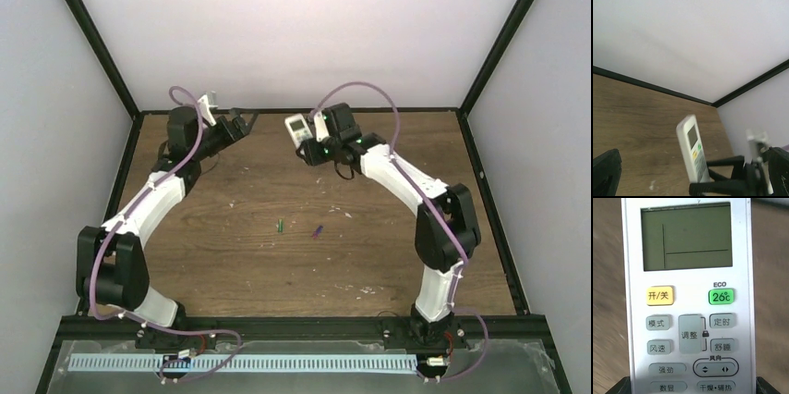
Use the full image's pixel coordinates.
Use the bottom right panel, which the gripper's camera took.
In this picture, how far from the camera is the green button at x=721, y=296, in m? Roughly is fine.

About 0.08 meters.

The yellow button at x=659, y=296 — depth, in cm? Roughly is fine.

About 9 centimeters.

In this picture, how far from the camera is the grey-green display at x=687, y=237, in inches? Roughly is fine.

About 3 inches.

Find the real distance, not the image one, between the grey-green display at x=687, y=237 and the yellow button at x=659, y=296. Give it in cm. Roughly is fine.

About 3 centimeters.

